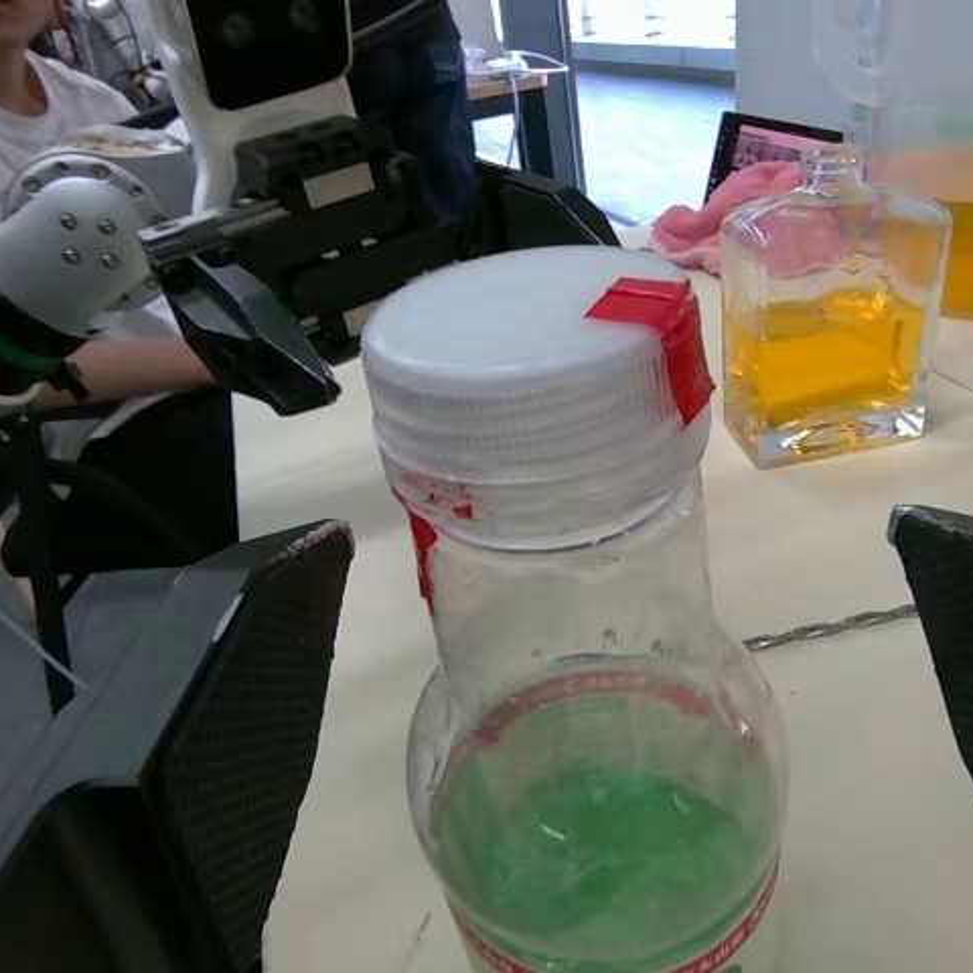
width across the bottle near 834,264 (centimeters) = 9.7
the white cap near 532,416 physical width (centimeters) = 3.5
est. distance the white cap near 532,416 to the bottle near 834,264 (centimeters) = 32.1
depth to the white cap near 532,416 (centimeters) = 7.4
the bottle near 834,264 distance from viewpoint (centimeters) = 35.5
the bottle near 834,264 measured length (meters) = 0.142
